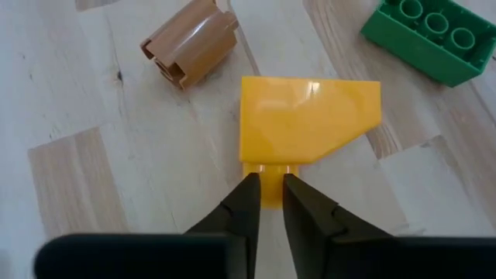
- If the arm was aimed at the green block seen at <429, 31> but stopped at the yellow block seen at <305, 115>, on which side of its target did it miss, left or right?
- Left.
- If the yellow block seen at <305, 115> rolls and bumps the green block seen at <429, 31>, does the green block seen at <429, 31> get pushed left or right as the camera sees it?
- Right.
